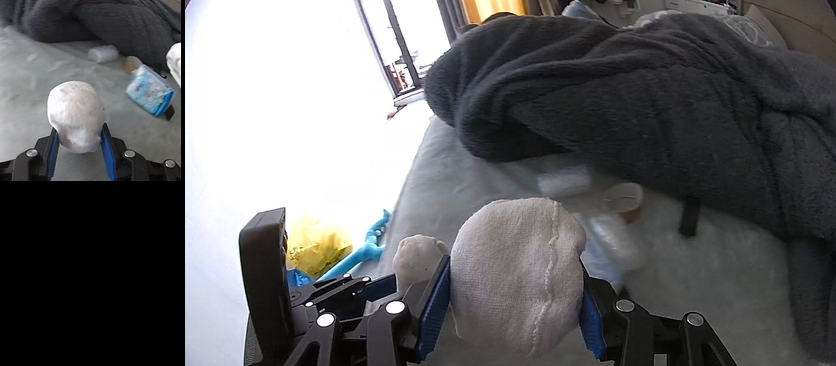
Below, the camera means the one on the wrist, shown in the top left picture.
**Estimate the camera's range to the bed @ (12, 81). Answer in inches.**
It's about 7.1 in away.

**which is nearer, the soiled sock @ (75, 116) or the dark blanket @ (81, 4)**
That would be the soiled sock.

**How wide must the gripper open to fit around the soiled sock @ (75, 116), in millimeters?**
About 45 mm.

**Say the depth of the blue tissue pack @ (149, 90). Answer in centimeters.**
19.9 cm, roughly.

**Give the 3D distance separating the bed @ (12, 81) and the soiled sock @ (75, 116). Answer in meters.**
Estimated: 0.125 m.

